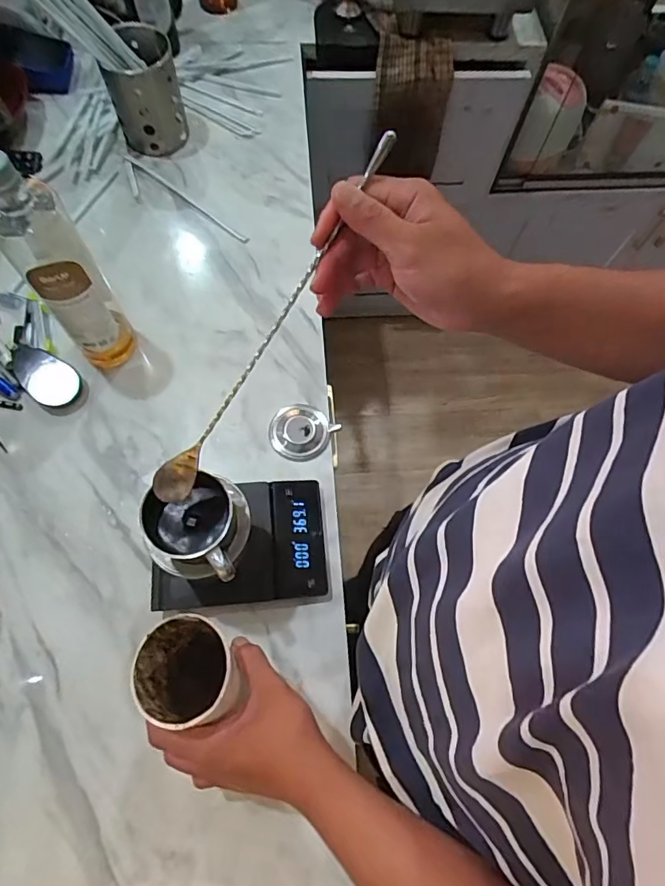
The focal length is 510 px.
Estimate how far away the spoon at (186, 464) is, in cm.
35.7
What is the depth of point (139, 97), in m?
0.700
